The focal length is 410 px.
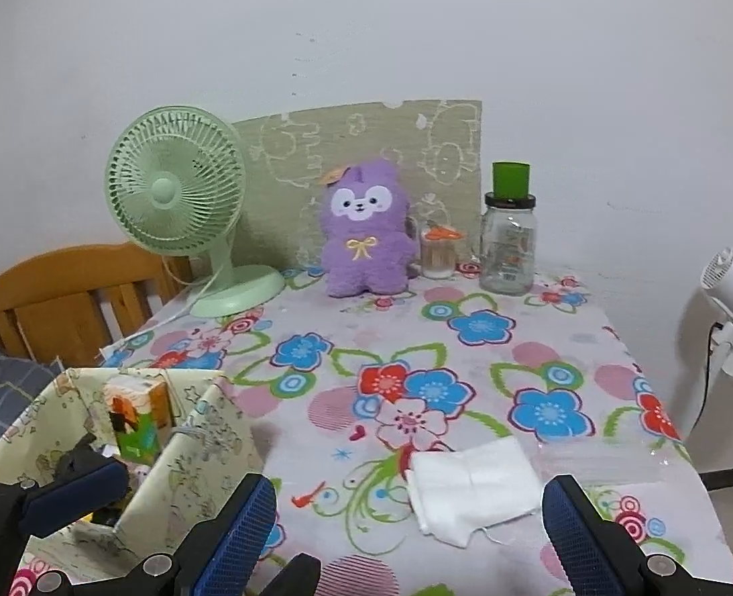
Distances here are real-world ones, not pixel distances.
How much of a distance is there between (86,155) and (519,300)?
0.898 meters

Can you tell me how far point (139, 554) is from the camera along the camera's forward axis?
157 millimetres

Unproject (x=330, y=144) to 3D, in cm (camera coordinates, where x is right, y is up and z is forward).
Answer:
(-6.4, 26.1, 66.6)

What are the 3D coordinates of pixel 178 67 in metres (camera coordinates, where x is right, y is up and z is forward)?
(-0.352, 0.442, 0.627)

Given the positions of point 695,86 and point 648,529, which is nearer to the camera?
point 648,529

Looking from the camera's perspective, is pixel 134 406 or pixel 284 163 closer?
pixel 134 406

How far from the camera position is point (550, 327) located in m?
0.476

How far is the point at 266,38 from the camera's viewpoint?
595 millimetres

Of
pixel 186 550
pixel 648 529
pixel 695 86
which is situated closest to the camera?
pixel 186 550

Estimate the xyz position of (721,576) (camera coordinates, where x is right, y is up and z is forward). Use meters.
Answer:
(0.241, -0.177, 0.151)

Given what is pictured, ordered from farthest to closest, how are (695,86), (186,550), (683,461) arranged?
(695,86), (683,461), (186,550)

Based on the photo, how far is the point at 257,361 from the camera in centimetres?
47.3

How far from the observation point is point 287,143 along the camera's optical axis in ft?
2.211

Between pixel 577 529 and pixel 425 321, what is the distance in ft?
1.454

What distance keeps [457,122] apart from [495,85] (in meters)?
0.091

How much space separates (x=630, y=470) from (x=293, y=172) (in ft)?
2.148

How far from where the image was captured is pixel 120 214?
0.523 m

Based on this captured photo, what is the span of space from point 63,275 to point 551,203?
105.0 cm

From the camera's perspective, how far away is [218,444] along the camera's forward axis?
254 millimetres

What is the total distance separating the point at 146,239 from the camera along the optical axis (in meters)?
0.535

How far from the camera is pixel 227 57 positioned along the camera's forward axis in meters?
0.615

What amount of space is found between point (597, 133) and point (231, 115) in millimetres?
619
